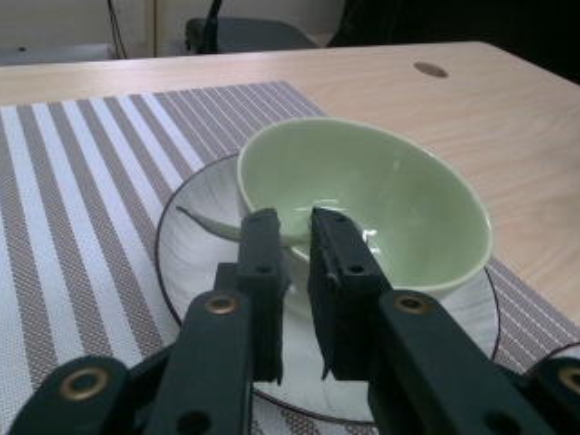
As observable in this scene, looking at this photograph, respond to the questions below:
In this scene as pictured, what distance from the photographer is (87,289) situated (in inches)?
7.81

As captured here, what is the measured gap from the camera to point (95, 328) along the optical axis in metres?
0.18

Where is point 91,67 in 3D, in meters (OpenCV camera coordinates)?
(-0.196, -0.148, 0.370)

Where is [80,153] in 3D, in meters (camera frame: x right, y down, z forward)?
(-0.153, -0.047, 0.275)

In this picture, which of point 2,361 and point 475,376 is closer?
point 475,376

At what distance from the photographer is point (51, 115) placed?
0.30 metres

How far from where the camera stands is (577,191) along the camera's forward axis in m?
0.39

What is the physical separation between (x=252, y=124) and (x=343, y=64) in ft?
0.72

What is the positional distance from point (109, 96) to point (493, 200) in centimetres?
34.8

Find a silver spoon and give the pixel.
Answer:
(207, 223)

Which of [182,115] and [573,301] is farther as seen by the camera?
[182,115]

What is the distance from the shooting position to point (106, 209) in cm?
24.1

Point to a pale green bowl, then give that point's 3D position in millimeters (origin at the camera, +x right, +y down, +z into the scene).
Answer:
(377, 182), at (52, -21, 240)

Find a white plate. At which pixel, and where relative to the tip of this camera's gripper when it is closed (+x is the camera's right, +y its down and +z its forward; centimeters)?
(198,245), offset (-5.2, 0.9, 10.8)

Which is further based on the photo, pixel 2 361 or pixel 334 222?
pixel 2 361

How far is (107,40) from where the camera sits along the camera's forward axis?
132.6 cm

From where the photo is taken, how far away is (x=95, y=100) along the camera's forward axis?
0.33 metres

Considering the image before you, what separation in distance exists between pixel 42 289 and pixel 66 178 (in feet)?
0.30

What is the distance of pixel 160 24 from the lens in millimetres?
1417

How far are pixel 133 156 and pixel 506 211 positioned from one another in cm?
30.5
